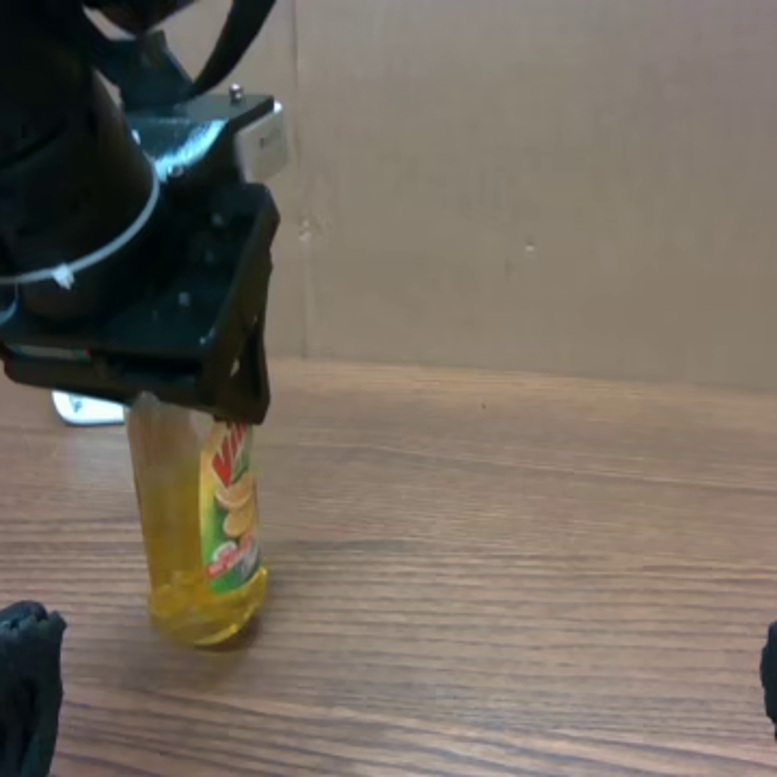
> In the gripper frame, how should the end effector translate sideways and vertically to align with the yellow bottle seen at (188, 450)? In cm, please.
The gripper should go 9.5 centimeters to the left and 6.5 centimeters down.
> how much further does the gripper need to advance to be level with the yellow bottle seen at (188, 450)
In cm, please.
16.5 centimeters from the fingertips.
